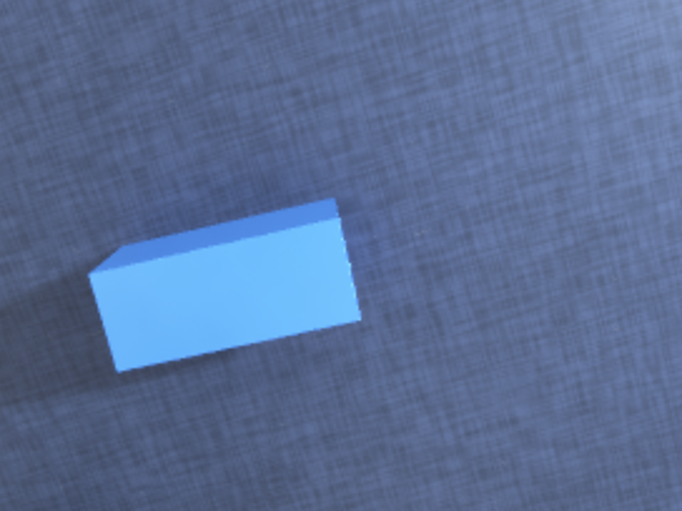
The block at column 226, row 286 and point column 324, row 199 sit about 0.089 m from each other.
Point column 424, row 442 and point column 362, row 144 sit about 0.172 m from each other.
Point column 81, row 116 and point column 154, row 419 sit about 0.174 m from each other.
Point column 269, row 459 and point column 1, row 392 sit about 0.159 m from each other.
